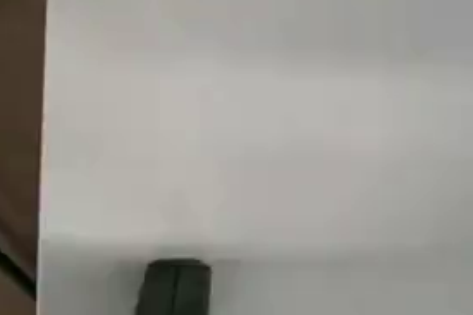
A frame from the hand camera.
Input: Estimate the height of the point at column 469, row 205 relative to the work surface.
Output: 20.6cm
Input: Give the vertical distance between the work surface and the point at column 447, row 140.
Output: 20.7cm
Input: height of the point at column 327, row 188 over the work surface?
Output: 20.8cm
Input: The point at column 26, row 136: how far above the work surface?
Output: 0.0cm
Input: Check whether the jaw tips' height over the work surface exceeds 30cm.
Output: no
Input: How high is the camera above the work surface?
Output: 34.5cm
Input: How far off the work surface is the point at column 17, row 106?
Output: 0.0cm
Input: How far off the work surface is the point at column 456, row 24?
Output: 20.6cm
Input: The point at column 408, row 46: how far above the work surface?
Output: 20.7cm
